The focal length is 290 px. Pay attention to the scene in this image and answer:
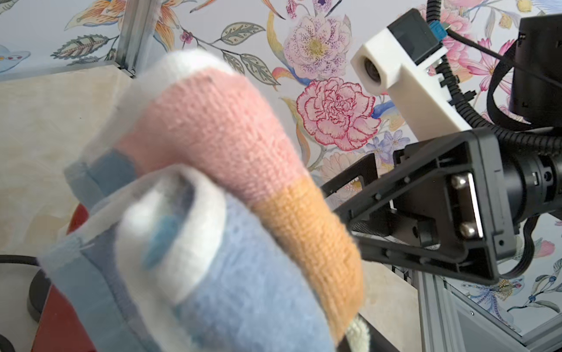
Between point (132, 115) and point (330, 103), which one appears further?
point (330, 103)

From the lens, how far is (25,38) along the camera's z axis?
1.522 ft

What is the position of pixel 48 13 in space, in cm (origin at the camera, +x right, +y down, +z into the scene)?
(-34.5, -22.9, 46.7)

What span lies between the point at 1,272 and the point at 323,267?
340 millimetres

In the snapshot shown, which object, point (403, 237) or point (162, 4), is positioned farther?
point (162, 4)

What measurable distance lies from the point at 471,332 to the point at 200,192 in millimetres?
666

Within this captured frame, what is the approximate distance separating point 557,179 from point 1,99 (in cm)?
58.6

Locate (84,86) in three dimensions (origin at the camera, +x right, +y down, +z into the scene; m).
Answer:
(-0.314, -0.137, 0.503)

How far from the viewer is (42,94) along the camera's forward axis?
0.45 metres

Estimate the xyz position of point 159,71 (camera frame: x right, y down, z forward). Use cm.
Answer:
(-2.5, -2.1, 6.4)

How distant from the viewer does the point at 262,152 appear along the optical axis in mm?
66

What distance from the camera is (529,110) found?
16.7 centimetres

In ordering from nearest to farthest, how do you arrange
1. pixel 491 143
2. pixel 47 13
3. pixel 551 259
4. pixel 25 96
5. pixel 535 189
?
pixel 491 143
pixel 535 189
pixel 25 96
pixel 47 13
pixel 551 259

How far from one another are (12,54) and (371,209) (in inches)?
22.43

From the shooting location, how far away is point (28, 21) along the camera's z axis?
452 millimetres

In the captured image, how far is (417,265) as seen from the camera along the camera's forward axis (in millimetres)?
136

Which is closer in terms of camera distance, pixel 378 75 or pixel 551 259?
pixel 378 75

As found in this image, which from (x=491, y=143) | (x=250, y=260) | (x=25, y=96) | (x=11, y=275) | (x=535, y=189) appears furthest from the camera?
(x=25, y=96)

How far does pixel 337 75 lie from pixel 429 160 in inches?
16.75

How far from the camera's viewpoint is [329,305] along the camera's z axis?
0.07 metres

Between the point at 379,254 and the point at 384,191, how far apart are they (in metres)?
0.03

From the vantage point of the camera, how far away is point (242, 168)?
65 mm

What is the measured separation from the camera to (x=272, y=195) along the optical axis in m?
0.07
